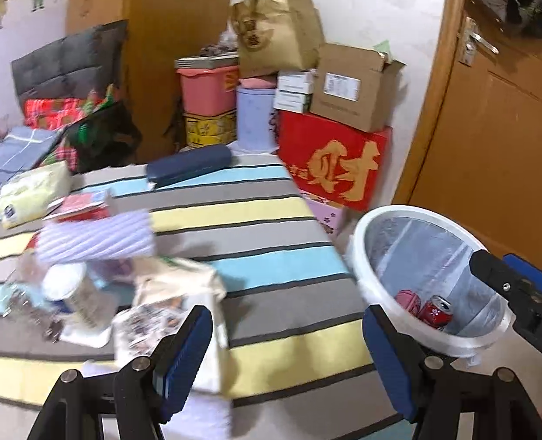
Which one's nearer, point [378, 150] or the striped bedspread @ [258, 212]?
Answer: the striped bedspread @ [258, 212]
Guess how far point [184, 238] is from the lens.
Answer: 11.8 inches
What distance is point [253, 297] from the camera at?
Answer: 9.5 inches
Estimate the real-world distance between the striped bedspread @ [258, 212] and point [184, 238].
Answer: 3.9 inches
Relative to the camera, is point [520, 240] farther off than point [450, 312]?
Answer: yep
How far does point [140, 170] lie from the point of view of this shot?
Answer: 16.3 inches
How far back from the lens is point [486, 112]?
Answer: 24.5 inches
